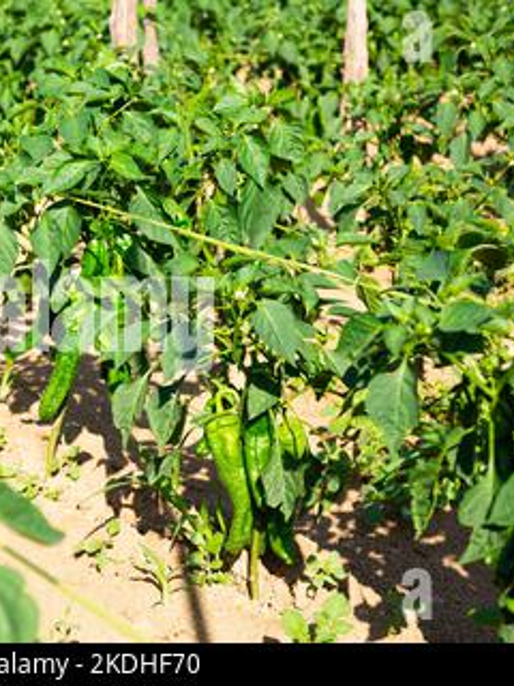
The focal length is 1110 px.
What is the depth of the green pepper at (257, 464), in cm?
264.5
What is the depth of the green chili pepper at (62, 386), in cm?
313.3
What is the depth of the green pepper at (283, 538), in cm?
284.0
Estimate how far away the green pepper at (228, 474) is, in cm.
267.8
